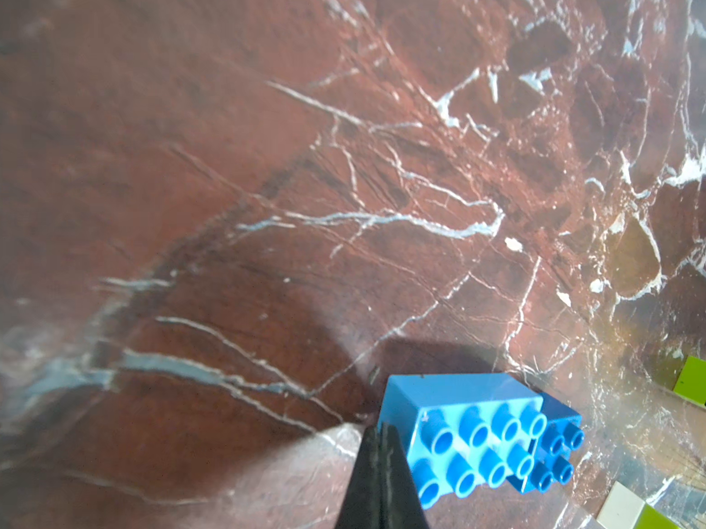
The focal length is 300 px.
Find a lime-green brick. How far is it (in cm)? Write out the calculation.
Position in the image: (698, 376)
Opposite edges: (688, 399), (705, 361)
Size in pixels = √((705 − 688)² + (399 − 361)²) = 42 px
Physical size ≈ 3.2 cm
Distance from the camera = focal length × physical size ÷ size in pixels = 300 × 3.2 ÷ 42 = 22.9 cm
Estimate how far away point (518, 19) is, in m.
0.102
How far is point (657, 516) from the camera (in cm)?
20.9
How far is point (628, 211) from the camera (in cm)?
16.1
